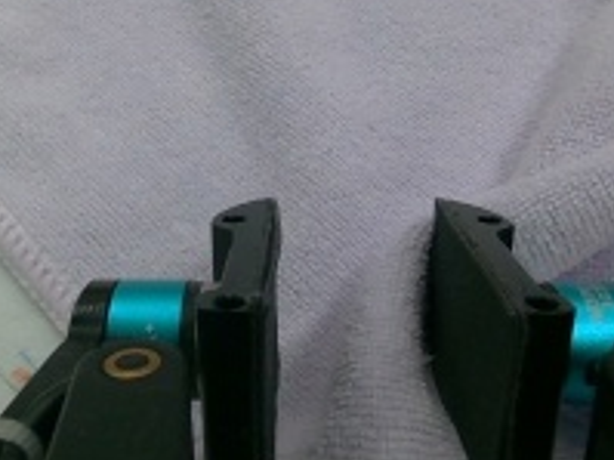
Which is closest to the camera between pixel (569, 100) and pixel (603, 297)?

Pixel (603, 297)

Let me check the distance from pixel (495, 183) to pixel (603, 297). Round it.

About 4 cm

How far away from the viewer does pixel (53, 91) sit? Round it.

About 14 cm

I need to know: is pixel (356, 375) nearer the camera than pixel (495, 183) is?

Yep

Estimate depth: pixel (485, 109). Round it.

About 13 cm

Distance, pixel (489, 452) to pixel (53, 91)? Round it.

About 11 cm

